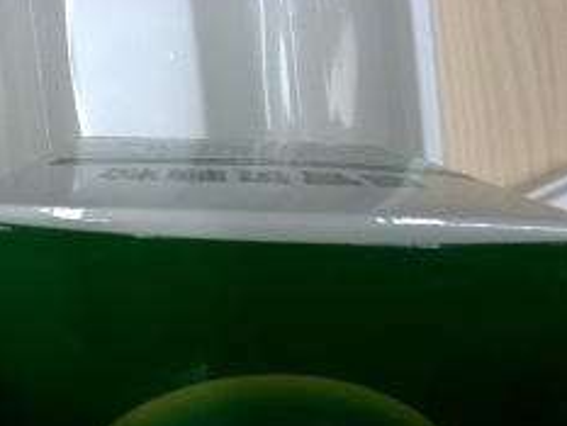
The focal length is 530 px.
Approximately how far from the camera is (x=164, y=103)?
0.290 meters

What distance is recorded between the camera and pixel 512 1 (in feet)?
1.110

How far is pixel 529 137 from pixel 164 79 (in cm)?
22.6

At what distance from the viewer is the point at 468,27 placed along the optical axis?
13.17 inches

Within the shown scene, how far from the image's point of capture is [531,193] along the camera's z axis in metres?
0.351

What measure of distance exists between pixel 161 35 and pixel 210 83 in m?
0.039

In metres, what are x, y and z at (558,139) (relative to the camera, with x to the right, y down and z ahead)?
(0.167, -0.046, 0.355)

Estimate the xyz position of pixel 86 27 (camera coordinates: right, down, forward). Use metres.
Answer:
(-0.109, -0.103, 0.276)

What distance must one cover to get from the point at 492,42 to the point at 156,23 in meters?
0.203

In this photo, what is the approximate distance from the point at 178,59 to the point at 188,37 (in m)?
0.013

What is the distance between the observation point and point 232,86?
0.975 ft

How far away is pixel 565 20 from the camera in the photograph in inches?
13.67

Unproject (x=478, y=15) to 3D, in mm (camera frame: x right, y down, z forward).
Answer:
(115, -119, 335)

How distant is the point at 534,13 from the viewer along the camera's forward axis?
0.342 m

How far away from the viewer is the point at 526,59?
0.345 m

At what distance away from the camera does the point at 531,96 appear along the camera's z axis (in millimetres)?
348
